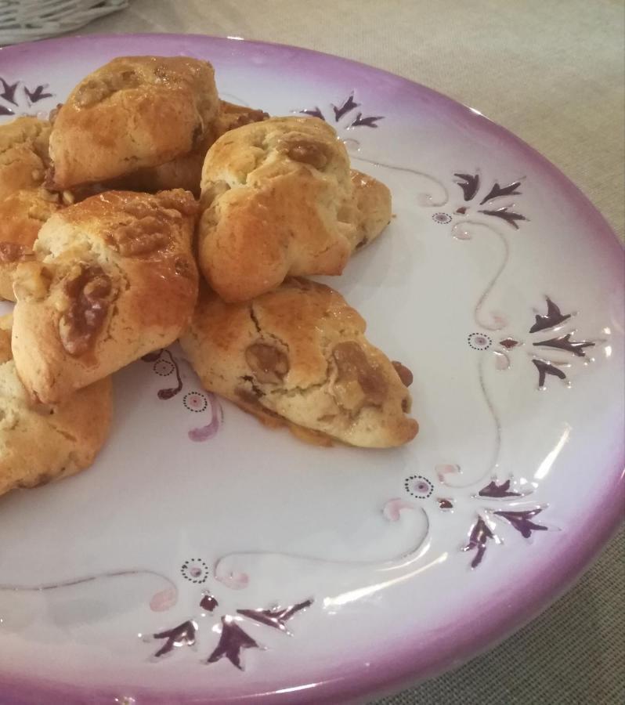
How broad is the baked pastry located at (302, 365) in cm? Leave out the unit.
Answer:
4.5
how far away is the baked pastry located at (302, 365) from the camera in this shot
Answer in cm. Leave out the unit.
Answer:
32.2
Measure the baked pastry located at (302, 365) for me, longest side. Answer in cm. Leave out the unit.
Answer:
7.8
